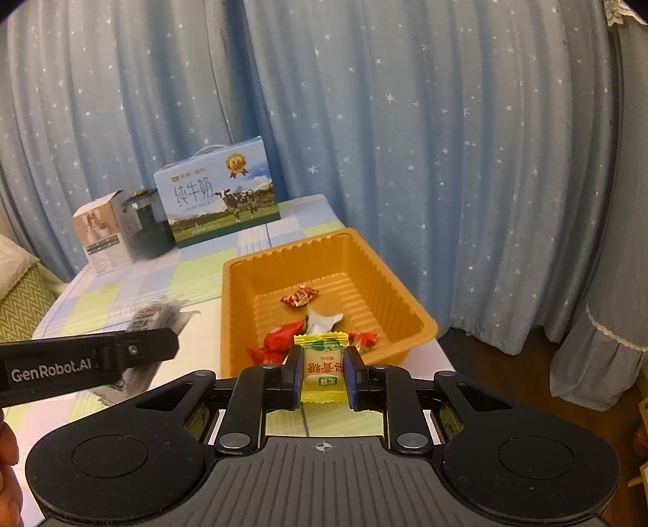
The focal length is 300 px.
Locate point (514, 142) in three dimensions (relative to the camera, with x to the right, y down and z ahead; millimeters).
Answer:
(602, -433, 745)

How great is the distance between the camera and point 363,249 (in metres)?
0.438

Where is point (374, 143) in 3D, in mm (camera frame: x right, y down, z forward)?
(153, -396, 816)

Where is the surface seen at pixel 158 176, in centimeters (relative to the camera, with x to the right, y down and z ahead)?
(-38.7, -24.7, 62.1)

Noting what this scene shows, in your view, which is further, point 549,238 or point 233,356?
point 549,238

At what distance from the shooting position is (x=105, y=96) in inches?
28.56

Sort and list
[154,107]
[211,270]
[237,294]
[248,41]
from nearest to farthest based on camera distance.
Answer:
[237,294]
[211,270]
[248,41]
[154,107]

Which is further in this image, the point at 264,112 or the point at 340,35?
the point at 264,112

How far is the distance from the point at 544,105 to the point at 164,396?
1053mm

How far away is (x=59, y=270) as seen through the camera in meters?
1.201

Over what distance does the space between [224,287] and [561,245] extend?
45.20 inches

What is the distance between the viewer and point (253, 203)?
0.713 meters

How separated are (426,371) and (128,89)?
115.1 centimetres

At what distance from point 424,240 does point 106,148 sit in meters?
1.195

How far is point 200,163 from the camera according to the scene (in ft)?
2.082

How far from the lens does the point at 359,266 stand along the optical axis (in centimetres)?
45.4

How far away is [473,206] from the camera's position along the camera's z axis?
0.942m

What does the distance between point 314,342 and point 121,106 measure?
1.111 meters

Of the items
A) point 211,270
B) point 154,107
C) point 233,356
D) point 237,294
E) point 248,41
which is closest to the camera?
point 233,356

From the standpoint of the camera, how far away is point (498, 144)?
78.0 cm

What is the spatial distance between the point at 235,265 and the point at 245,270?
0.056 feet

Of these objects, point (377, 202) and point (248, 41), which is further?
point (377, 202)

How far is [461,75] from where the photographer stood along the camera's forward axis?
2.240 feet
